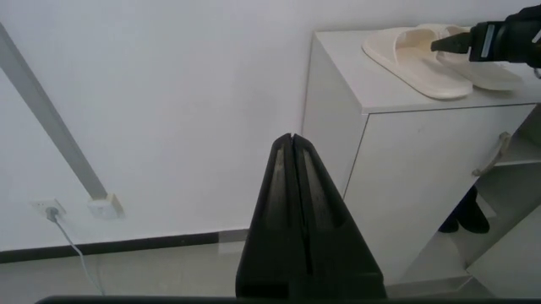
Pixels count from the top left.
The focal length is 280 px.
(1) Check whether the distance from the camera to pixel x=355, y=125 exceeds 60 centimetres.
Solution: No.
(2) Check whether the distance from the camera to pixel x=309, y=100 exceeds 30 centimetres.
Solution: Yes.
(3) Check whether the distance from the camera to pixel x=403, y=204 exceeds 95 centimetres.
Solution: No.
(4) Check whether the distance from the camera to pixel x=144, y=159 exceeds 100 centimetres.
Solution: No.
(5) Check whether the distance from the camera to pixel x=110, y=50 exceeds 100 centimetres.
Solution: No.
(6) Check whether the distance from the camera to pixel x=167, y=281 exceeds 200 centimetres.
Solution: No.
